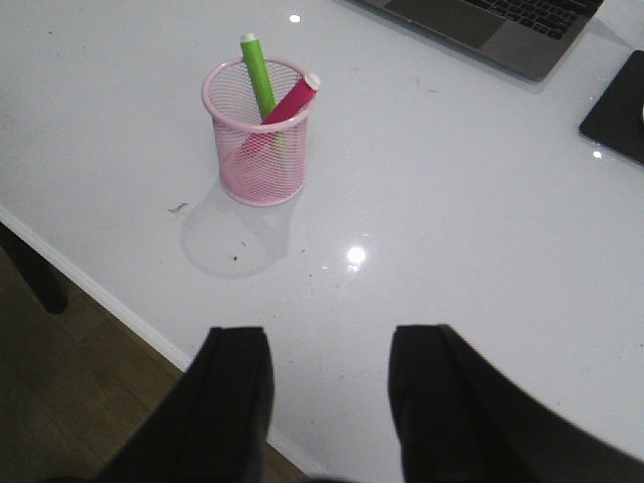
Need the farther of pixel (86, 327) and pixel (169, 237) from the camera. pixel (86, 327)
From where this photo was taken, how far away is pixel (537, 308)? approximately 16.1in
If you measured from the camera, how much farther would pixel (43, 134) be than pixel (572, 427)? approximately 16.2in
Which object, pixel (126, 52) or pixel (99, 448), has more distance to the camera? pixel (99, 448)
Next, the distance between pixel (43, 134) and pixel (537, 308). approximately 18.9in
